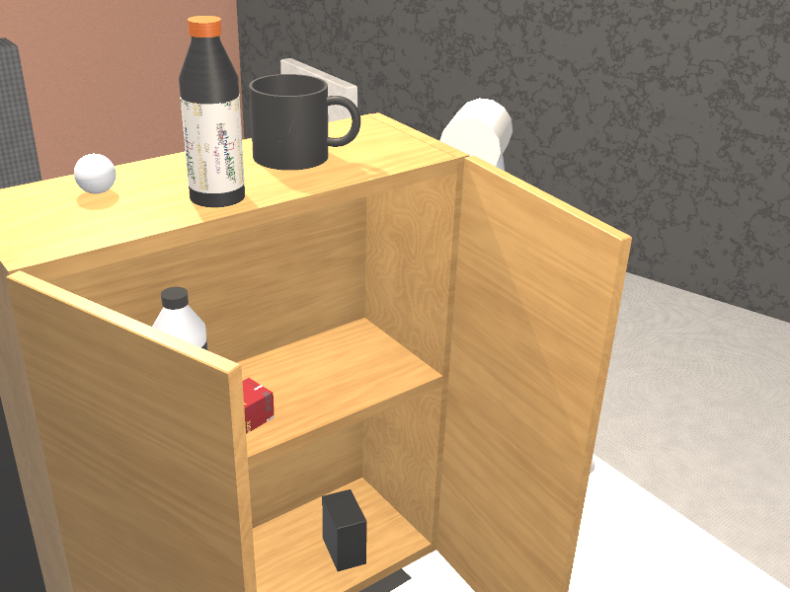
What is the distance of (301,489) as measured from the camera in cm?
135.6

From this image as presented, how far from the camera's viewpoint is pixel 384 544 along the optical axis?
1.306m

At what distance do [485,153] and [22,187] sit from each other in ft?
2.151

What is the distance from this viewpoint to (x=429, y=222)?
42.88 inches

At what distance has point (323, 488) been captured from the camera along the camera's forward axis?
4.545 feet

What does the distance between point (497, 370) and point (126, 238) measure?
1.544 feet

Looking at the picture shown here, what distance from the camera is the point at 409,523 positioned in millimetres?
1345

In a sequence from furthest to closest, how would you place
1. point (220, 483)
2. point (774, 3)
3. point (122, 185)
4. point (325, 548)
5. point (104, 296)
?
point (774, 3)
point (325, 548)
point (104, 296)
point (122, 185)
point (220, 483)

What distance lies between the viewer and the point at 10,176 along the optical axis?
10.731 ft

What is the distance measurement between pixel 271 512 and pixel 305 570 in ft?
0.384

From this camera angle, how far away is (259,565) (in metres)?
1.263

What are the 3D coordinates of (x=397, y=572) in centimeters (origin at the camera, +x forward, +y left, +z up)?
(128.1, -0.4, -40.0)

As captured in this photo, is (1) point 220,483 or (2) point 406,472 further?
(2) point 406,472

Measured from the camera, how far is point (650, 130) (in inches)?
141.67

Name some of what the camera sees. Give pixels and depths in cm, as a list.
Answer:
- ball [95,174]: 86.8 cm
- box [344,530]: 122.1 cm

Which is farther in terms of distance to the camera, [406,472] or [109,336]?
[406,472]

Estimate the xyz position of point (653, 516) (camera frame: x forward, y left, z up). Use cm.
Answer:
(139.8, -40.7, -34.8)

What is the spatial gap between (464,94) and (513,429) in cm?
316.5
